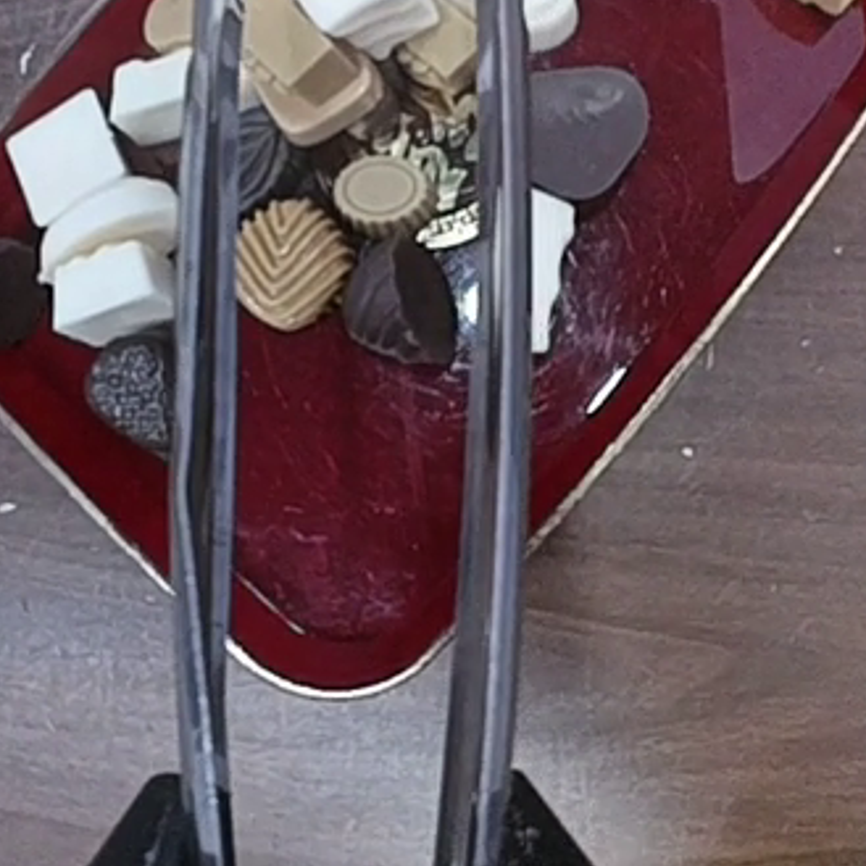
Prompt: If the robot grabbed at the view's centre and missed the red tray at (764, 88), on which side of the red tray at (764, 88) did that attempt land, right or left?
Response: Left.

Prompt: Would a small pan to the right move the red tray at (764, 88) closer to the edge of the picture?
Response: No.

